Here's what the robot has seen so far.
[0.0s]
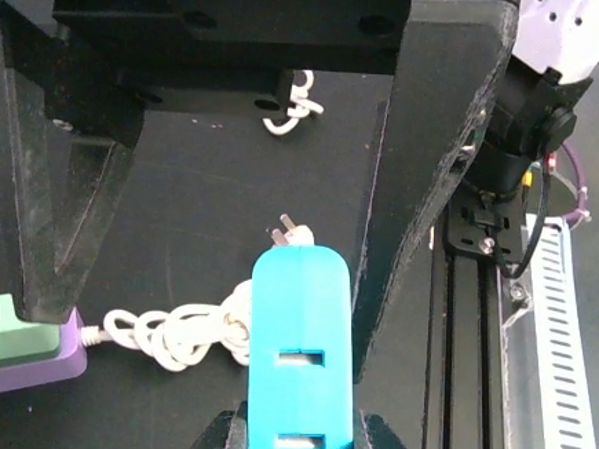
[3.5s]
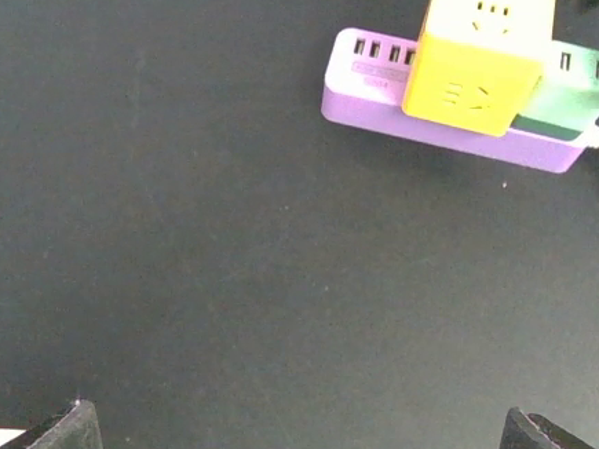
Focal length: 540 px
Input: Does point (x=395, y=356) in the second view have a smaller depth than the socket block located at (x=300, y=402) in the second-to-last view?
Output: no
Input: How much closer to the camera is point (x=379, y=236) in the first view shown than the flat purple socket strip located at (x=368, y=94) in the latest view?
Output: 8.0 inches
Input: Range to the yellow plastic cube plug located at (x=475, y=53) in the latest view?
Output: 10.1 inches
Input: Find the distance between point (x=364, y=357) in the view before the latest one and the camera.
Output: 4.6 inches
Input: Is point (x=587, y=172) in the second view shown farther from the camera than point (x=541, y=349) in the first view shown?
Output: no
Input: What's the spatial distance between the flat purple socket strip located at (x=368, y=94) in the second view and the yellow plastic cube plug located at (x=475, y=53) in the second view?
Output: 2.8 inches
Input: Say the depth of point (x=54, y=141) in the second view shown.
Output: 13.3 inches
